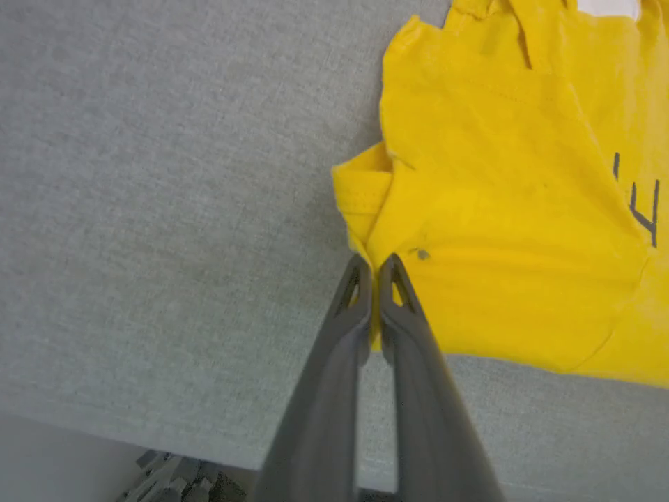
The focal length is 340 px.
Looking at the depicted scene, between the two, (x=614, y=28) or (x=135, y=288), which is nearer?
(x=135, y=288)

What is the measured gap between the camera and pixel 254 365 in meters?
0.140

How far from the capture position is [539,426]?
0.550ft

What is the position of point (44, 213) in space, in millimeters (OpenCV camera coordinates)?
(-101, -13, 123)

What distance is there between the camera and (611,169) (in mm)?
173

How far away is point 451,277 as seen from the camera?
14.1 centimetres

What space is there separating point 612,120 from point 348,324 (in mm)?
206

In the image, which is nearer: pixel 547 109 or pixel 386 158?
pixel 386 158

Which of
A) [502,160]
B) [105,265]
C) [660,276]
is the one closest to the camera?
[105,265]

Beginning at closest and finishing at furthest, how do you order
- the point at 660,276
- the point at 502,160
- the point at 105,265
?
the point at 105,265, the point at 502,160, the point at 660,276

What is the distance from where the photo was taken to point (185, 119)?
0.132m

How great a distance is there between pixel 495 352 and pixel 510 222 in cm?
5.9

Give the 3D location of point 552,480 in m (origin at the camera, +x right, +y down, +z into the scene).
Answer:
(0.118, 0.125, 0.173)

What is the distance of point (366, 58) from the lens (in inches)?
5.82

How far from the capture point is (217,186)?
13.4 cm

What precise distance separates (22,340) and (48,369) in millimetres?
14

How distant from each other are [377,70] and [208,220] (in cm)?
9.8

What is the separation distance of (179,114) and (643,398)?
0.926 ft

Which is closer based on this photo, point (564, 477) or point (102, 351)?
point (102, 351)

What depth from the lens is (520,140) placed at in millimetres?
156

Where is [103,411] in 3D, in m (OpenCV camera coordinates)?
(-0.088, 0.061, 0.136)

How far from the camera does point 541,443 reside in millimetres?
169
